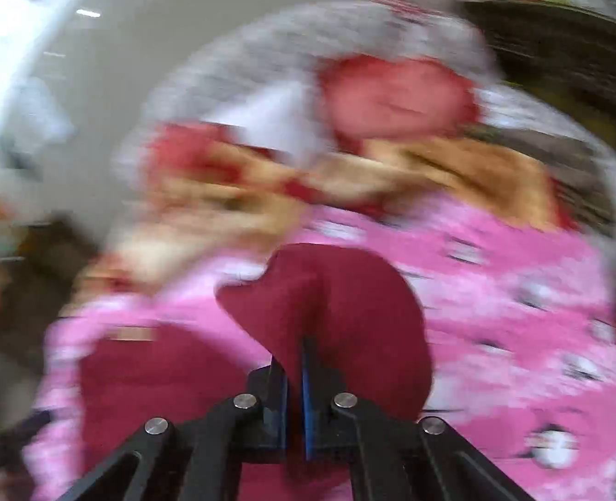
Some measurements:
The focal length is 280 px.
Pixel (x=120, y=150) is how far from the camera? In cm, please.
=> ~116.8 centimetres.
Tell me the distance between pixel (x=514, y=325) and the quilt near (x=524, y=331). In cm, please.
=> ~1.4 centimetres.
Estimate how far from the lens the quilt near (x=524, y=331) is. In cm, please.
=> ~23.4 centimetres.
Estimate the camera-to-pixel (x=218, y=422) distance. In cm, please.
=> ~6.4 centimetres.
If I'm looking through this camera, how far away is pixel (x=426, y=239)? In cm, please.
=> ~35.0 centimetres.
